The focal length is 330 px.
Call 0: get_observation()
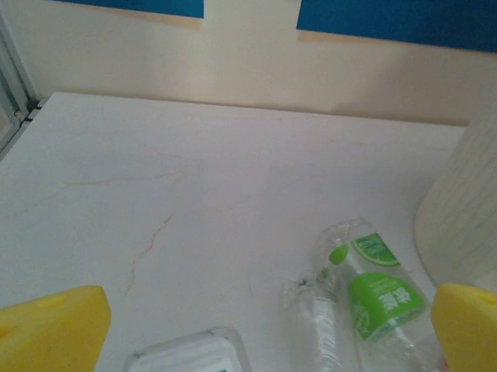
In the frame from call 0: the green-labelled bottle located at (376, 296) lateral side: right
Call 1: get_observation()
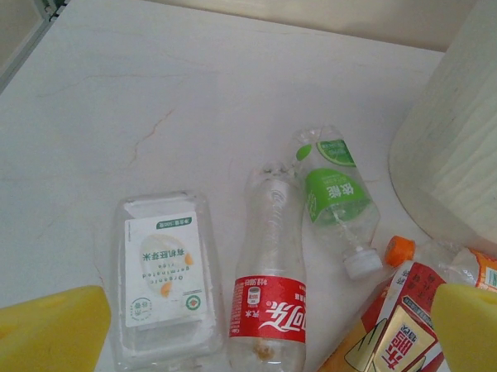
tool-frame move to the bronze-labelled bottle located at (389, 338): right: 9.0 centimeters; down: 13.9 centimeters; forward: 9.8 centimeters
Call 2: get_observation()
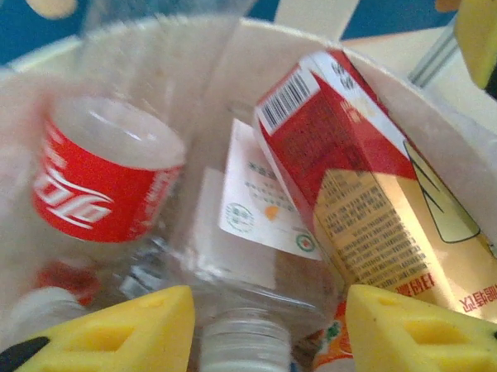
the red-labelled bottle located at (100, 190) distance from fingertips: 9.0 centimeters
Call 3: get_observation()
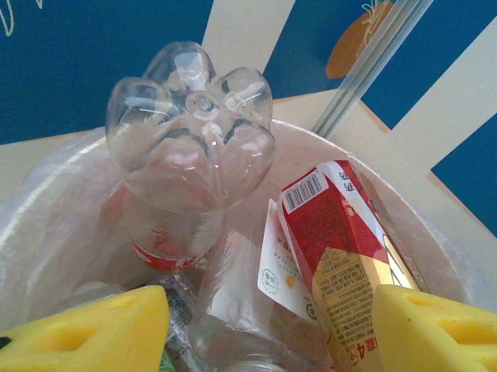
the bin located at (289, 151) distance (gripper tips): 17.0 centimeters
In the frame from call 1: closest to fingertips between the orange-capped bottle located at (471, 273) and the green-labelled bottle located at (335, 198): the green-labelled bottle
